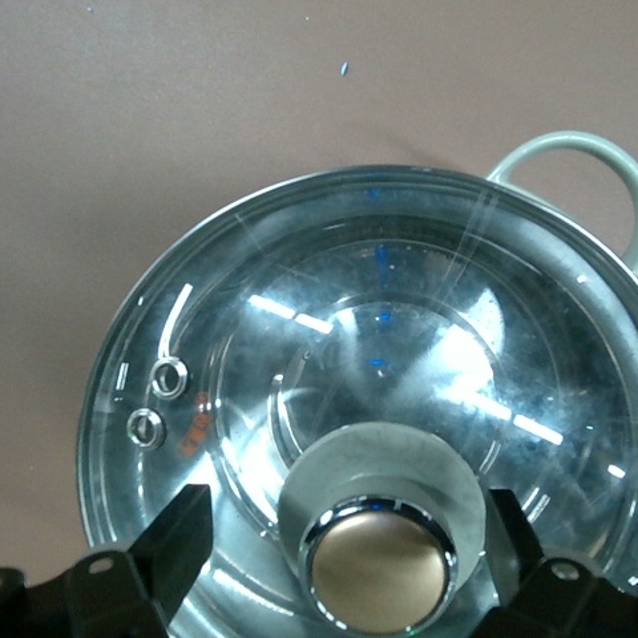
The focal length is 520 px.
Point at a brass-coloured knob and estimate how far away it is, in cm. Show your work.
Location: (380, 556)
Edges: (316, 544), (441, 601)
Span in pixels = √((441 - 316)² + (601 - 544)²) = 137 px
Physical span ≈ 3.7 cm
Distance = focal length · physical span / span in pixels = 520 · 3.7 / 137 = 14.0 cm
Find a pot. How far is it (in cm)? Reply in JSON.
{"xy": [391, 399], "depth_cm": 21.6}
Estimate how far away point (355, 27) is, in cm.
30.0
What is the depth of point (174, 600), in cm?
12.6
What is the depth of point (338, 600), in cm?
14.1
